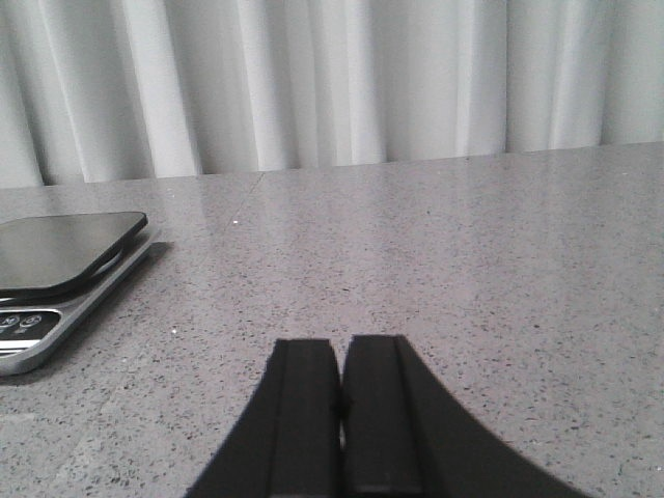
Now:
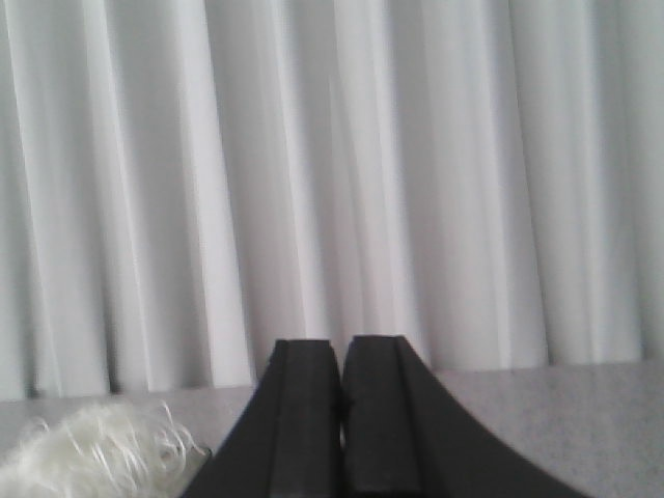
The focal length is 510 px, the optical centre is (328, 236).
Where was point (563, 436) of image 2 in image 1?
[514, 204]
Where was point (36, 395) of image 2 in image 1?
out of view
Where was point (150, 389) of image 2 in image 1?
[87, 180]
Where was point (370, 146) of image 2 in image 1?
out of view
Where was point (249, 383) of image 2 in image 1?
[194, 174]
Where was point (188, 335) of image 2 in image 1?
[122, 123]
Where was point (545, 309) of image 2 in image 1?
[509, 93]
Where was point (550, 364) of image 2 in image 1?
[506, 151]
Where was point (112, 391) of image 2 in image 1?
[46, 183]
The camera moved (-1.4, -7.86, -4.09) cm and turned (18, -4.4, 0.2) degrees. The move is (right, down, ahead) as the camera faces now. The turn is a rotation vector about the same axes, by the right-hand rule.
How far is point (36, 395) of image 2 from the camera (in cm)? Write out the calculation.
Match in image 1: out of view, so can't triangulate
Depth ≈ 83.9 cm
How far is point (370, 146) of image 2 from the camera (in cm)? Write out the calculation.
Match in image 1: out of view, so can't triangulate
Depth ≈ 74.0 cm
